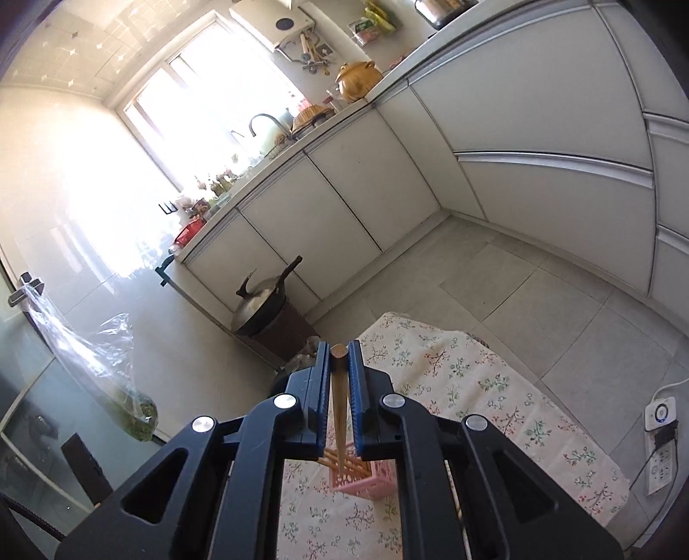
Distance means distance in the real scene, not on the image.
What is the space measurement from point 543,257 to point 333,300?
1023 mm

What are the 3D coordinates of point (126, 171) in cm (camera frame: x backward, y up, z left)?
(-105.7, 66.0, 124.1)

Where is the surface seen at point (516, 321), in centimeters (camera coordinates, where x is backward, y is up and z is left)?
(-66.4, -10.8, -52.7)

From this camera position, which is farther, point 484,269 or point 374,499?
point 484,269

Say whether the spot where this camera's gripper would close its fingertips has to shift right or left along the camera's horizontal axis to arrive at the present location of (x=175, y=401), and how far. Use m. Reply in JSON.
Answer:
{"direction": "left", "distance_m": 0.502}

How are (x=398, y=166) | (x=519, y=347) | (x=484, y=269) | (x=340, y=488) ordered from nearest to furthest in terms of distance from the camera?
(x=340, y=488) → (x=519, y=347) → (x=484, y=269) → (x=398, y=166)

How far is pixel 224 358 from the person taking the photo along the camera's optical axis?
1.012 meters

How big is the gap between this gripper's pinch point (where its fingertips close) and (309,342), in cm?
101.1

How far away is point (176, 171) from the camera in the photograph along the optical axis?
1529 mm

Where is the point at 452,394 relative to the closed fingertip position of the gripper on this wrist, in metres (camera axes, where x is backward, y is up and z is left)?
(-0.265, -0.149, -0.190)

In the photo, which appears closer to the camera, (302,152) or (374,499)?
(374,499)

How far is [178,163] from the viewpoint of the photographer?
150.5 centimetres

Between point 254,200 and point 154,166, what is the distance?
112.9 cm

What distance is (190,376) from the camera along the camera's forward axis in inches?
30.42

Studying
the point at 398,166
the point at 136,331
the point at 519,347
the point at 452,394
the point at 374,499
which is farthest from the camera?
the point at 398,166

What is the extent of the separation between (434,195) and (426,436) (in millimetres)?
1383

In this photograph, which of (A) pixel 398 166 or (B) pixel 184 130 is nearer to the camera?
(A) pixel 398 166

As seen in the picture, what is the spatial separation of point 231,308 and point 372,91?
1226mm

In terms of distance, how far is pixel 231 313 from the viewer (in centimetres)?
130.8

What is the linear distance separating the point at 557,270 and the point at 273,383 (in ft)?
3.997

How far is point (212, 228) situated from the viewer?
3.721 feet

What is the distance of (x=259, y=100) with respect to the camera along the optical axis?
4.602 feet

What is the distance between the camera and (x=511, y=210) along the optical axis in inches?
28.91

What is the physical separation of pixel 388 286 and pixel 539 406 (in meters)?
1.013

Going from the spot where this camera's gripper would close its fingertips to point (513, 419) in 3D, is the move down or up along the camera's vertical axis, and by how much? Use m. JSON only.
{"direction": "down", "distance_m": 0.158}

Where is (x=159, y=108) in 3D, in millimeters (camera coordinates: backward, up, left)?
(-1306, 1324, 1360)

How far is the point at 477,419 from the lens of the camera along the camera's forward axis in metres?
0.066
